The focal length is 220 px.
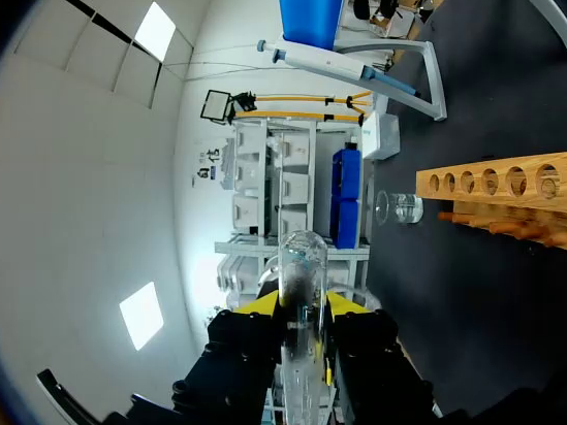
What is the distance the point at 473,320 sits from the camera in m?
0.179

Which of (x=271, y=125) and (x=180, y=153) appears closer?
(x=271, y=125)

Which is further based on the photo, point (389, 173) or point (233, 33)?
point (233, 33)

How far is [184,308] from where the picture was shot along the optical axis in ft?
8.904

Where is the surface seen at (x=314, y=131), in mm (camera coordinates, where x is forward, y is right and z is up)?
(1726, 250, 680)

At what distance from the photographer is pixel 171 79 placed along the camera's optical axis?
2.075 m

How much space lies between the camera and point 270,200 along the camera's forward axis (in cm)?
227.1

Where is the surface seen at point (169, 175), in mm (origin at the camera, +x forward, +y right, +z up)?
(2430, -1422, 451)

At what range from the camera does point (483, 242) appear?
0.612 feet

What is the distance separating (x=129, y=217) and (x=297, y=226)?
165.3 cm

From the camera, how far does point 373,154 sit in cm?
51.7

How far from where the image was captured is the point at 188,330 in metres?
2.723

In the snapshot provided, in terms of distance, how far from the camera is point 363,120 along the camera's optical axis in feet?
5.120

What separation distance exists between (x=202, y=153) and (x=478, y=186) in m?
2.657

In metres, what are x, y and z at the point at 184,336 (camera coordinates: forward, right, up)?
(2.600, -1.509, -1.812)

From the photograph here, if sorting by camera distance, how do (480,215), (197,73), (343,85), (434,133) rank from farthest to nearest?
(197,73), (343,85), (434,133), (480,215)

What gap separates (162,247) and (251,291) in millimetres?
1245

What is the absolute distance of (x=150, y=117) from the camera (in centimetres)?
188.0

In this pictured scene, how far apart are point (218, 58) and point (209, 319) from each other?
3.562 meters

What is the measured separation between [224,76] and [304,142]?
5.110 feet

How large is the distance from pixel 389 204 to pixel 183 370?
11.662 feet

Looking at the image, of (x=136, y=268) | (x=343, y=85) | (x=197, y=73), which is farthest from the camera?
(x=197, y=73)
